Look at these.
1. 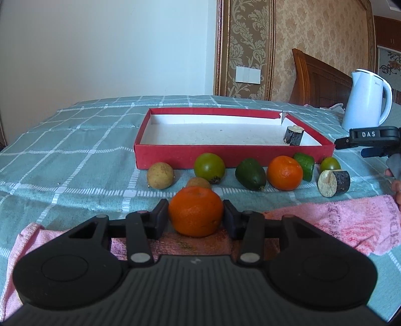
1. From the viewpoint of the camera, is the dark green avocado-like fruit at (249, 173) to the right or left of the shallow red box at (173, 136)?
right
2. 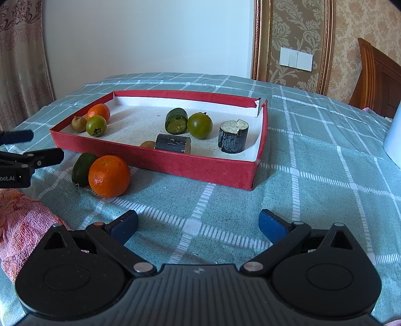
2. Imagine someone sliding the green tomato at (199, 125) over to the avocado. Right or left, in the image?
left
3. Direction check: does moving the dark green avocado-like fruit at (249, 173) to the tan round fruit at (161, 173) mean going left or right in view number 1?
left
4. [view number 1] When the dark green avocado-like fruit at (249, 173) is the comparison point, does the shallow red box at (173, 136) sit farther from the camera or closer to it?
farther
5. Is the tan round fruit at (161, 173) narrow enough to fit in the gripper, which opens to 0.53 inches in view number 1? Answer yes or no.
no
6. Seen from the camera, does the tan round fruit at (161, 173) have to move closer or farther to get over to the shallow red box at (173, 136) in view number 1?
farther
